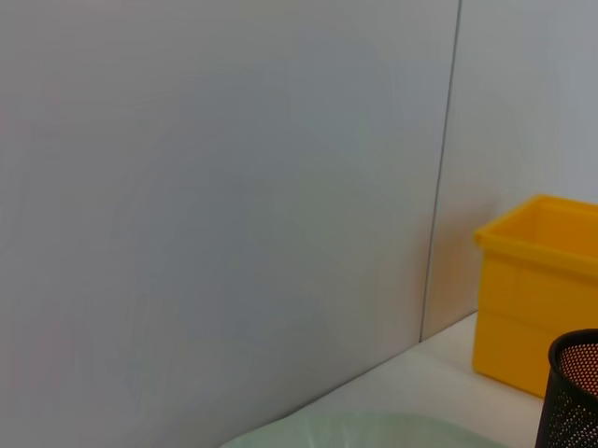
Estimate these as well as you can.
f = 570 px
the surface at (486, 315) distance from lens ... 42.6cm
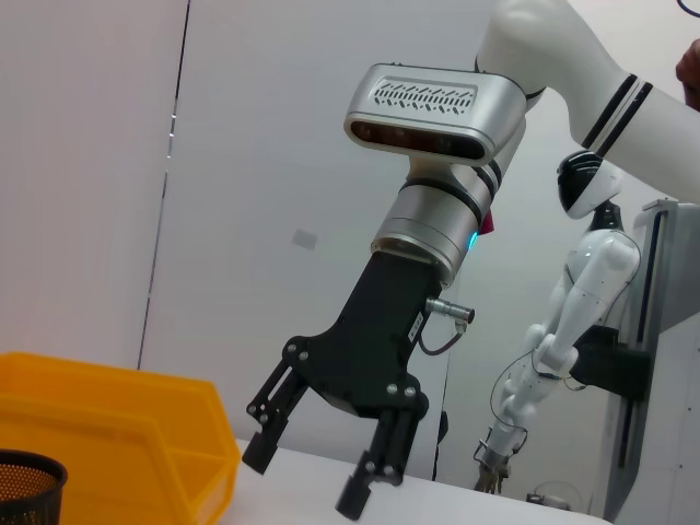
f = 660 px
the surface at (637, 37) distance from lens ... 284.7cm
